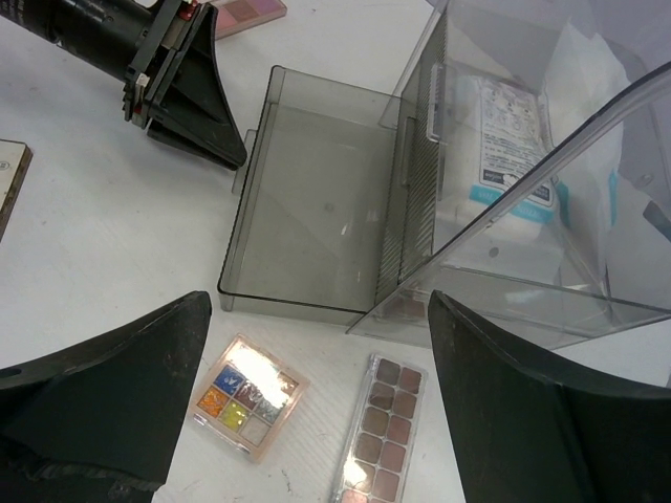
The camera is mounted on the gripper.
Input: Shifting my gaze from the multicolour palette @ (249, 397) to the long brown-toned palette @ (383, 430) in this shot, do my eyes move right or left?
Output: Right
Input: Shove the multicolour palette @ (249, 397) away from the long brown-toned palette @ (383, 430): does it go right or left in this picture?
Output: Left
